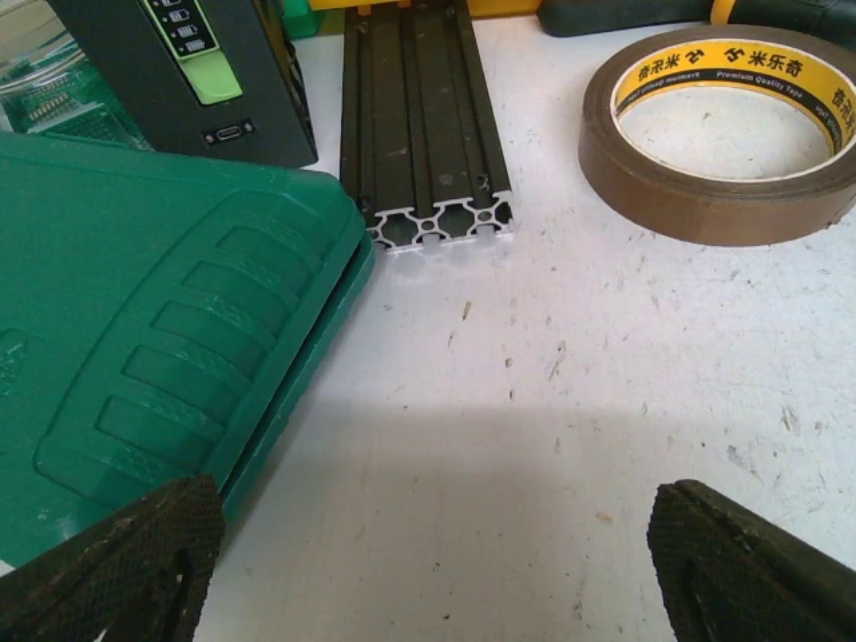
With the gripper as reference, the green case near (179, 290) sits to the left.
Before approaching the tape roll near (800, 70), the arm must first move 5.2 inches right and 3.0 inches up.
Measured in the wrist cam image, the green case near (179, 290)'s vertical distance from the end effector's aim line is 0.9 inches up.
Projected onto the approach axis, the distance from the fingertips to the green case near (179, 290) comes to 2.0 inches.
